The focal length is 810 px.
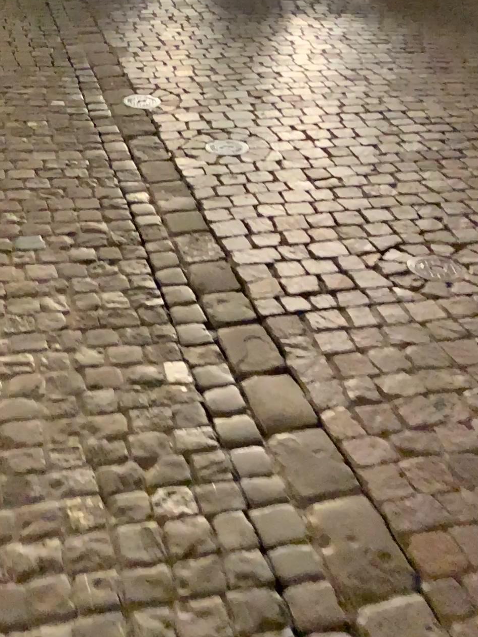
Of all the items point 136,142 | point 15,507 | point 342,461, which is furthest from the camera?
point 136,142

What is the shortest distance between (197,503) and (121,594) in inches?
11.6

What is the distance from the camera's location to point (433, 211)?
10.2ft

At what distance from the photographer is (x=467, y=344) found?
2304mm

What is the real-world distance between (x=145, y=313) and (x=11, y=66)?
2678 mm

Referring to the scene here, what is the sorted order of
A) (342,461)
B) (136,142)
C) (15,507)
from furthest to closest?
(136,142)
(342,461)
(15,507)

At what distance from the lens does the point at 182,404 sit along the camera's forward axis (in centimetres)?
200

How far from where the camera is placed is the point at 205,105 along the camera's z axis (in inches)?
160

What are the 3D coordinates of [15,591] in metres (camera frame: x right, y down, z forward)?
(-0.42, 0.51, 1.46)

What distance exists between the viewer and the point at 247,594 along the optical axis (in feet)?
4.93

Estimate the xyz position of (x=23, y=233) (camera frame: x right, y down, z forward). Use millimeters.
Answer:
(-737, -289, 2746)

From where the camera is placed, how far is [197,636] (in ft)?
4.63

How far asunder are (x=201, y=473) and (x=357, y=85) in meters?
3.21

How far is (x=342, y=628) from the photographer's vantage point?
146 centimetres

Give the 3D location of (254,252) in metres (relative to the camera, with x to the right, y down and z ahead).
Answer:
(0.05, -0.22, 2.73)

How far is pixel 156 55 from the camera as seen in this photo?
478 cm

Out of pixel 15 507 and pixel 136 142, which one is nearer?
pixel 15 507

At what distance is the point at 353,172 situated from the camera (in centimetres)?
340

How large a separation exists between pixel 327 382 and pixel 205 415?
1.16 ft

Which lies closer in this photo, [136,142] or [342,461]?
[342,461]

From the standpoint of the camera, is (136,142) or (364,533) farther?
(136,142)

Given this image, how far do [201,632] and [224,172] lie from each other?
223cm

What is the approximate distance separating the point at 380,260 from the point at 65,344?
112 centimetres
